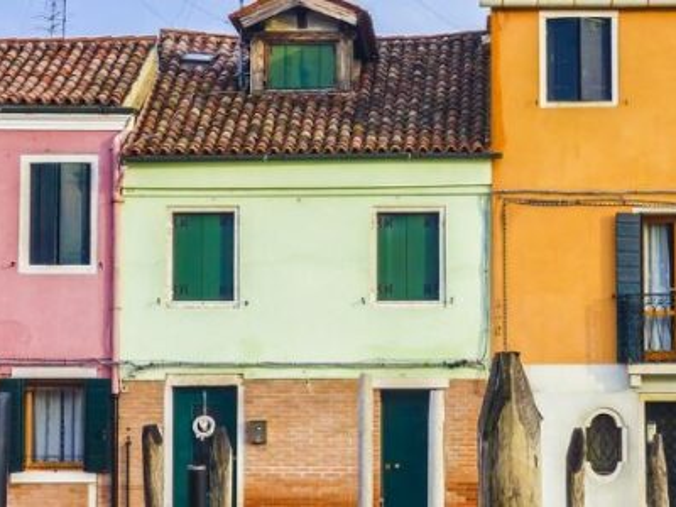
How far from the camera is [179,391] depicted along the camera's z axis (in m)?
21.3

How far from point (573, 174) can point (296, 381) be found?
3.79 m

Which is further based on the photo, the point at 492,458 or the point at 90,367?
the point at 90,367

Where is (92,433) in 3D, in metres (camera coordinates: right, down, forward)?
(-2.69, 1.97, 21.17)

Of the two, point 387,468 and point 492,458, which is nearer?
point 492,458

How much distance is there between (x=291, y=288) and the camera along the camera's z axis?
21141mm

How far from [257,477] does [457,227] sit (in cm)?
349

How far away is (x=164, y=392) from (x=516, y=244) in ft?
13.8

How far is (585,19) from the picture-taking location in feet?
68.9

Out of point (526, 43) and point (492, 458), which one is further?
point (526, 43)

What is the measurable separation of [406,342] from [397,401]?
662mm

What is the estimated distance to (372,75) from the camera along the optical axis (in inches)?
885

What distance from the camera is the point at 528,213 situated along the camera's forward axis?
20893 mm

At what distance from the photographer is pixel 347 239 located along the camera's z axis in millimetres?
21085

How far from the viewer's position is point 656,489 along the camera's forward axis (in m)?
16.1

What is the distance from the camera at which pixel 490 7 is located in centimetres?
2098

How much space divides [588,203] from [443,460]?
3.22 metres

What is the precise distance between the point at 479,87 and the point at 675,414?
4.37 m

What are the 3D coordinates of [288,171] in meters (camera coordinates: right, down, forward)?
(-0.55, -0.90, 21.10)

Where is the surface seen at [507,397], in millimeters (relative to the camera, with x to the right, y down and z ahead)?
(1083, 922, 12174)

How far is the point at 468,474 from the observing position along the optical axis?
68.2ft
